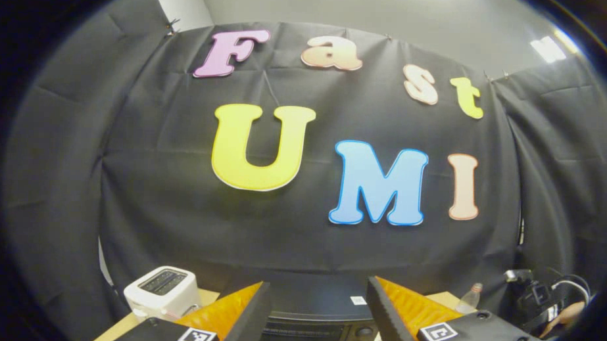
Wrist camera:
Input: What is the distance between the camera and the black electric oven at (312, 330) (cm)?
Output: 37.5 cm, roughly.
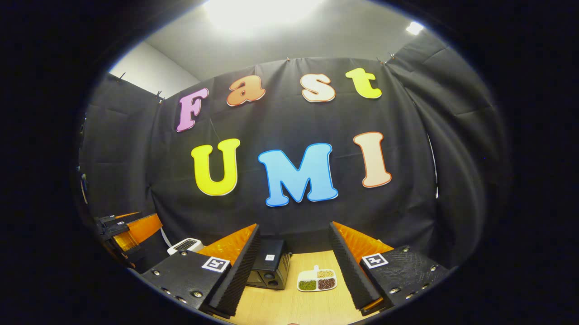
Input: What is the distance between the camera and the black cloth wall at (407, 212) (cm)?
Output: 58.4 cm, roughly.
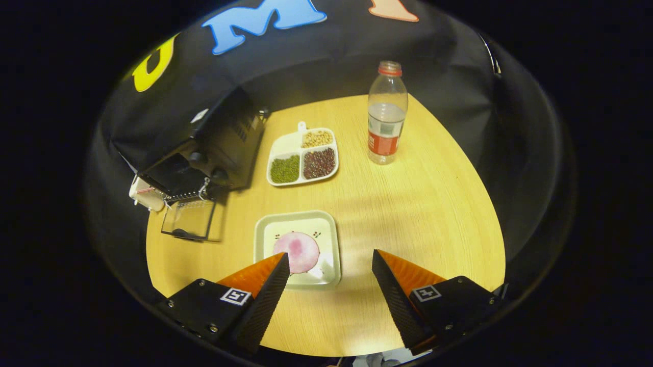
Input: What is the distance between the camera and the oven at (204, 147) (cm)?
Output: 20.7 cm, roughly.
